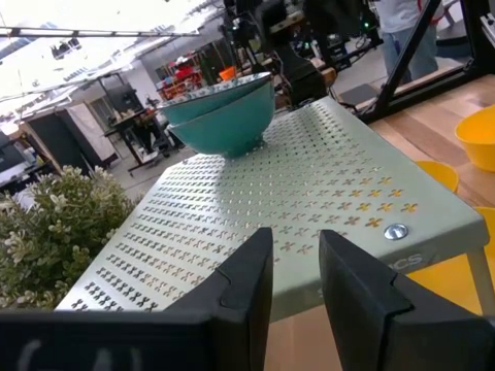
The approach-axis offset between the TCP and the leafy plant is 182 mm.
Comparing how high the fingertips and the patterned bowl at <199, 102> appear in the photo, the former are lower.
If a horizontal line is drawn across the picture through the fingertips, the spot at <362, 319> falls below it.
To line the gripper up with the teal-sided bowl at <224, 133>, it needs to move 55 mm left.
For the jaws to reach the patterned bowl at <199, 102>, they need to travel 75 mm left, 26 mm up and 207 mm forward.
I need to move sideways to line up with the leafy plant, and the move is 231 mm left.
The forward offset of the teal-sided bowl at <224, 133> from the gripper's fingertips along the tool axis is 212 mm.
